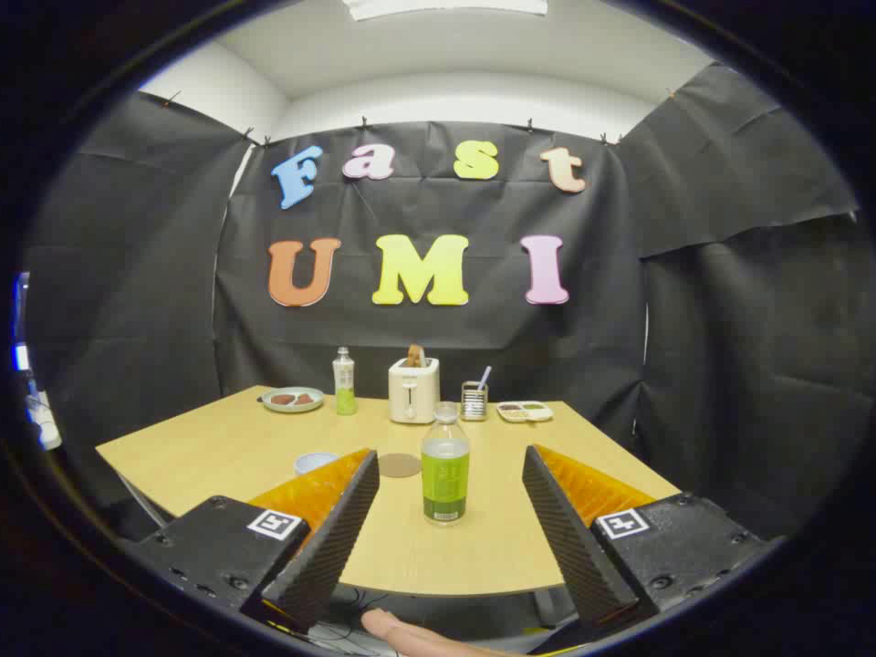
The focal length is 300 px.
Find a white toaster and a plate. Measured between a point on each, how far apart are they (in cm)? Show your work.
White toaster: pixel (413, 390), depth: about 75.2 cm
Plate: pixel (292, 400), depth: about 81.9 cm
Offset in the image plane: about 42.0 cm
Depth offset = 81.9 - 75.2 = 6.7 cm
Total distance = sqrt(offset in the image plane^2 + depth offset^2) = sqrt(42.0^2 + 6.7^2) = 42.5 cm
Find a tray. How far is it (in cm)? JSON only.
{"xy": [525, 411], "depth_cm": 80.8}
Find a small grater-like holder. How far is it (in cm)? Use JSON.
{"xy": [474, 398], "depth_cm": 82.7}
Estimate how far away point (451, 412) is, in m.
0.351
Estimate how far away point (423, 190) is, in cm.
107.8
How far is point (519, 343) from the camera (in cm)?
105.0
